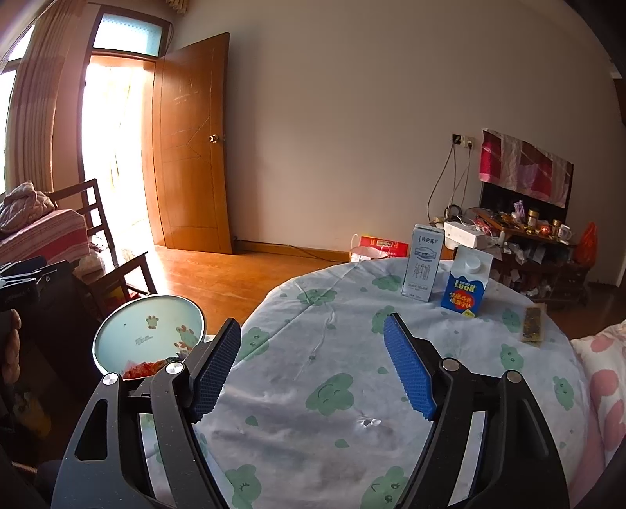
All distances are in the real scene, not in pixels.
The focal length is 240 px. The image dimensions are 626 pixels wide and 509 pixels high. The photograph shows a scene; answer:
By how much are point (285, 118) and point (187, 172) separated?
916mm

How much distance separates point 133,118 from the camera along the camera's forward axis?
2.066 m

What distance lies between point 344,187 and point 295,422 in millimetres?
1656

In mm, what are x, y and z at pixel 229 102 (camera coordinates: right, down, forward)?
(-648, -1242, 1578)

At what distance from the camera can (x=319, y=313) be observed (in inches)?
14.71

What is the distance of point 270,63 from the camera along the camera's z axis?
4.559 feet

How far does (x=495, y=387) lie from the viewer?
2.28 inches

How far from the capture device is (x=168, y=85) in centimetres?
144.3

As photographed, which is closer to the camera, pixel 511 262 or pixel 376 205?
pixel 511 262

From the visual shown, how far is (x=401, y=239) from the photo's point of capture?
1.746m

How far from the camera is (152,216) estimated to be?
81.02 inches

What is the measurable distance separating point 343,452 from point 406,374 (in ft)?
0.546

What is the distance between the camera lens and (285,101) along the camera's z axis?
1.514m

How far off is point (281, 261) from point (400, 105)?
149.1 cm

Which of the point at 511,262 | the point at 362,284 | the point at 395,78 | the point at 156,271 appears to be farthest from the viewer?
the point at 156,271

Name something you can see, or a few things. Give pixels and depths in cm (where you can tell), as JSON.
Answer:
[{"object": "dark flat wrapper", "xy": [533, 325]}, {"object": "blue LOOK carton", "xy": [465, 286], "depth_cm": 35.3}, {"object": "round table", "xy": [332, 392], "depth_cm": 24.5}, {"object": "grey-white milk carton", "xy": [424, 266], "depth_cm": 38.9}, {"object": "cluttered low cabinet", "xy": [524, 243]}]

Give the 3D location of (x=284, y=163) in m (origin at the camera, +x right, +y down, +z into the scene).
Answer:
(-0.188, -0.699, 1.719)

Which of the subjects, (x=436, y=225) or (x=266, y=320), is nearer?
(x=266, y=320)
